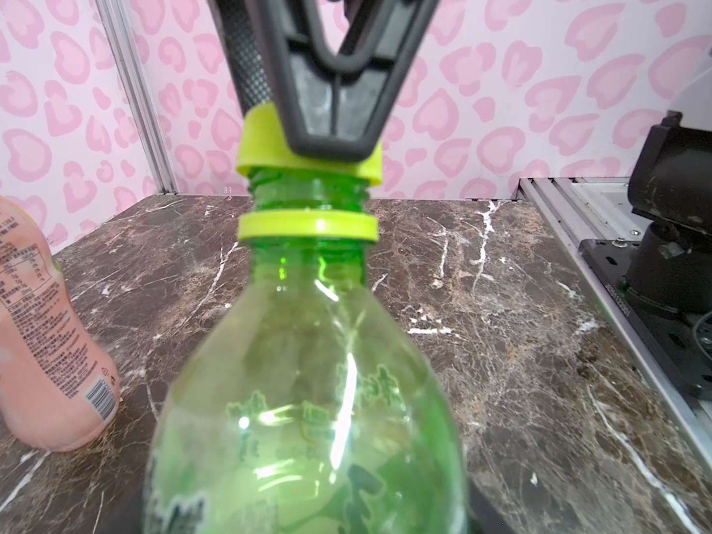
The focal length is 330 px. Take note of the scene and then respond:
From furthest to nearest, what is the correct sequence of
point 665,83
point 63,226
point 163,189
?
point 163,189 → point 665,83 → point 63,226

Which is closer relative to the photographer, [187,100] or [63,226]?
[63,226]

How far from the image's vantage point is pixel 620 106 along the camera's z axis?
1.796 ft

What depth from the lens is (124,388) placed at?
263mm

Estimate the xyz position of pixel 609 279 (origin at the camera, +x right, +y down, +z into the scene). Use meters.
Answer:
(0.242, 0.011, 0.362)

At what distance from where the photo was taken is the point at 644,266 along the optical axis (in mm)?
325

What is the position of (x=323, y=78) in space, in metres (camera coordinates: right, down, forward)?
(-0.006, -0.030, 0.055)

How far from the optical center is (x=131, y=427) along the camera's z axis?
235mm

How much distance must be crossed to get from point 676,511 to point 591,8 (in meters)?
0.55

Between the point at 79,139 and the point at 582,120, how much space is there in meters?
0.83

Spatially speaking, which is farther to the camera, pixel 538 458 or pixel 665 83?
pixel 665 83

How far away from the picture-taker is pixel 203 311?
0.34 metres

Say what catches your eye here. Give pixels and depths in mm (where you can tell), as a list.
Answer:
- yellow-green cap (254, 143): 60 mm
- green bottle (305, 402)

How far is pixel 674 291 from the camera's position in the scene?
1.038ft

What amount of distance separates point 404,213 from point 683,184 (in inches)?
11.79

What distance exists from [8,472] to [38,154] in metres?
0.47

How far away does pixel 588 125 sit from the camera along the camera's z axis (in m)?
0.56

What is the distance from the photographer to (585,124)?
56.5cm
